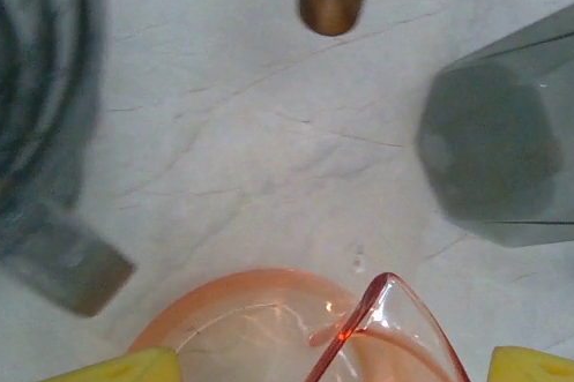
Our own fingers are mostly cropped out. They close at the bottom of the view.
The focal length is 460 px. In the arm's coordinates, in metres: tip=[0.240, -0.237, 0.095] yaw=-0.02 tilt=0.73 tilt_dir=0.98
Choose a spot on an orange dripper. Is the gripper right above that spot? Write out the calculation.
Orange dripper: at (258, 360)
Where the gripper would land: (239, 326)
Gap right in the picture: about 0.007 m
Gap up in the picture: about -0.013 m
Picture right, in the arm's axes = (cos(yaw), sin(yaw)) = (cos(-0.02), sin(-0.02)) = (1.000, -0.020)
Picture up, in the arm's axes = (-sin(yaw), cos(yaw)) = (0.020, 1.000)
Move = gap right * picture right + gap up * picture up = 0.007 * (1.000, -0.020) + (-0.013) * (0.020, 1.000) = (0.007, -0.013) m
Target = tip + move = (0.240, -0.237) + (0.007, -0.013) = (0.247, -0.250) m
Length of the move = sqrt(0.007^2 + (-0.013)^2) = 0.015 m
Lined up (within 0.02 m)? 0.015 < 0.02, so yes
